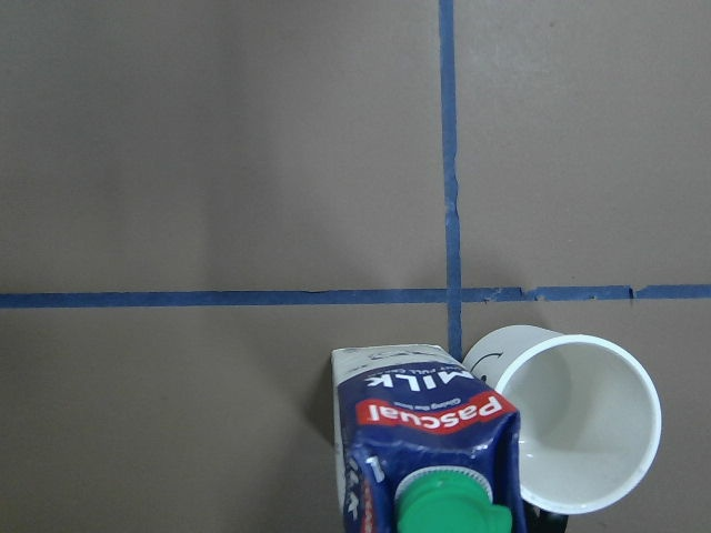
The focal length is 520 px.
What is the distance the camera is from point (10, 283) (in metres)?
0.338

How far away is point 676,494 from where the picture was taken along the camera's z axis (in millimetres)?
360

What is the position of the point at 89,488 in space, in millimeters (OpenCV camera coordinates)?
(-176, 145, 341)

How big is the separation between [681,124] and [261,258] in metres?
0.305

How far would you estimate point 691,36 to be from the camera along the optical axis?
0.359 m

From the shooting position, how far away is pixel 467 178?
1.156 feet

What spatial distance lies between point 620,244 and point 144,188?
0.325 meters

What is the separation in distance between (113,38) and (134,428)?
258 mm

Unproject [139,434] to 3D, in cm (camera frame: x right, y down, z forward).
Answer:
(-14.4, 11.0, 34.2)

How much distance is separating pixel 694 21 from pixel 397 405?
351mm

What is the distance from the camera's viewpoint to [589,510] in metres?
0.270

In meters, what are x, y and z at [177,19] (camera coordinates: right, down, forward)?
(-0.119, -0.166, 0.342)

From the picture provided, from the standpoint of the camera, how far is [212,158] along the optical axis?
34.4 centimetres

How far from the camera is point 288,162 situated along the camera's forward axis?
1.137 feet

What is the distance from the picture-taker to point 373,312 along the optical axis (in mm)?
350

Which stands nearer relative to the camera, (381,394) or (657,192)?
(381,394)

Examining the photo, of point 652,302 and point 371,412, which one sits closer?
point 371,412

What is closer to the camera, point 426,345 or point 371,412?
point 371,412

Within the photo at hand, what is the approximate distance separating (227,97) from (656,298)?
1.063 feet

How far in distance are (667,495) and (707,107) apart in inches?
10.78

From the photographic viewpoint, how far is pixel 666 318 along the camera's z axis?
1.178ft
